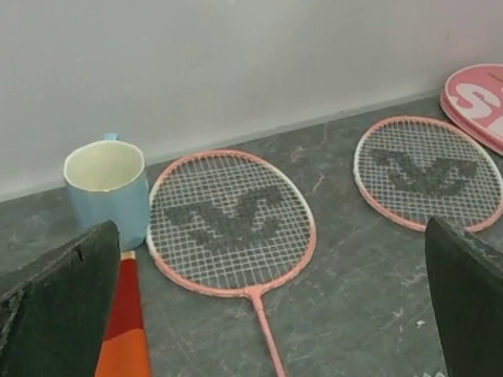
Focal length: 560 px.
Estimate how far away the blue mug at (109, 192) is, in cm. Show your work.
Physical size: about 7.8 cm
Edge pixels: (69, 198), (148, 188)
Size in the image = sqrt((148 - 69)^2 + (198 - 188)^2) = 80 px
Depth = focal length * physical size / size in the image = 560 * 7.8 / 80 = 54.6 cm
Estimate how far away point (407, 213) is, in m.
0.690
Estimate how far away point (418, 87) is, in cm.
92.3
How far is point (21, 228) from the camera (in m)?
0.644
